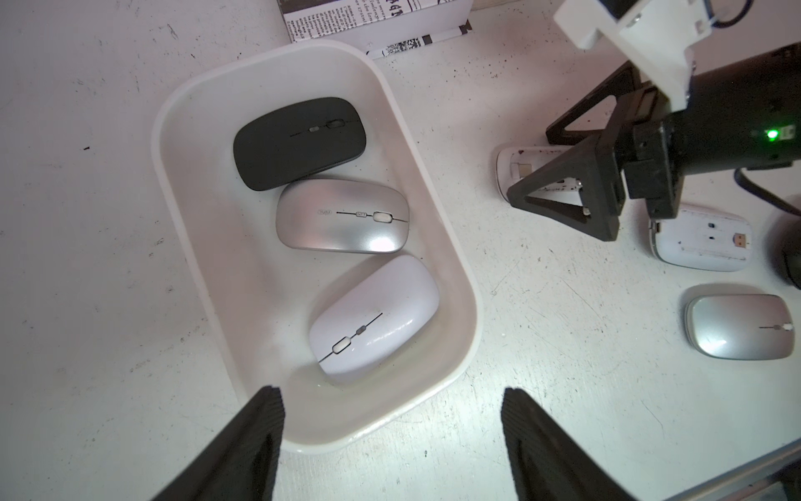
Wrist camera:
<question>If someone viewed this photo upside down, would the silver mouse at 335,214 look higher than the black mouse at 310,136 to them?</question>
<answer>yes</answer>
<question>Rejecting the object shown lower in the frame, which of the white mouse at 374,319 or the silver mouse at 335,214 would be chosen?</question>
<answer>the silver mouse</answer>
